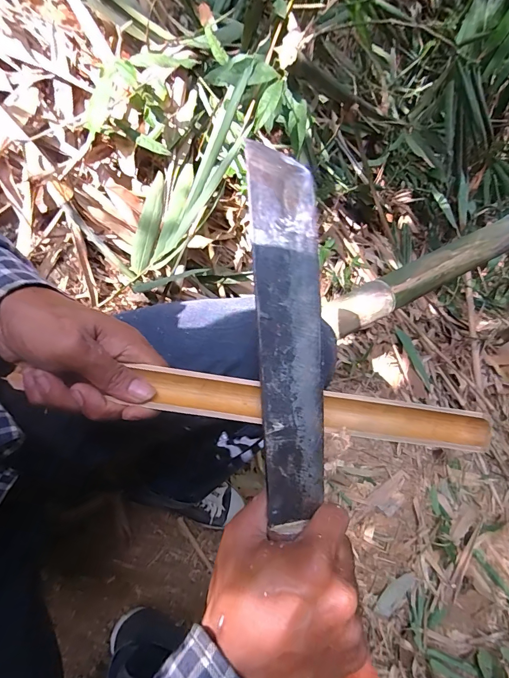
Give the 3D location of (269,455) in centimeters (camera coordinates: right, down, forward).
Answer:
(1.0, 7.5, 23.0)

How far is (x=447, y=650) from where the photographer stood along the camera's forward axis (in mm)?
951

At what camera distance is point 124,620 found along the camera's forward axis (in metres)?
0.555

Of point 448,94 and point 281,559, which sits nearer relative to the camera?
point 281,559

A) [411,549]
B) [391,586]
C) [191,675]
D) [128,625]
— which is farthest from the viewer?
[411,549]

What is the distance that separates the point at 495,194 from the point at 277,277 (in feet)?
7.897

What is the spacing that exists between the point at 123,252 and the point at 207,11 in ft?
2.586

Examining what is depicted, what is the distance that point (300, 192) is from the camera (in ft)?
0.816

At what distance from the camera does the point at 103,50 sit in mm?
825

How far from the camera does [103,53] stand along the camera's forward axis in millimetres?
828

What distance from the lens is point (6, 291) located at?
0.806 feet

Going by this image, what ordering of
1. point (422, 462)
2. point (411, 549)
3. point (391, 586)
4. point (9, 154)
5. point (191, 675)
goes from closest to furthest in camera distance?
point (191, 675) → point (9, 154) → point (391, 586) → point (411, 549) → point (422, 462)

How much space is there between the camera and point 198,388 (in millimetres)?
264

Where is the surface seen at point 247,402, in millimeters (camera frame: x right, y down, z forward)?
(-4, 46, 258)

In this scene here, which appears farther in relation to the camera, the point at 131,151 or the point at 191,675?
the point at 131,151

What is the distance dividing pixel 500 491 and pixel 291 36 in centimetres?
171.3

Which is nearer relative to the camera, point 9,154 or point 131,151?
point 9,154

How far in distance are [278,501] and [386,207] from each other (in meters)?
1.674

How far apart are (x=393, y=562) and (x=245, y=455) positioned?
710 millimetres

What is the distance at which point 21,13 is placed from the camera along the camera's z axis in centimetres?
74.8

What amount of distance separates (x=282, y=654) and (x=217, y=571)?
0.055 metres

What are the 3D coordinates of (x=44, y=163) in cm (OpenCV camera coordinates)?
(-36.3, -30.4, 67.1)

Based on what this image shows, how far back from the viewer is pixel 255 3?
77.4cm
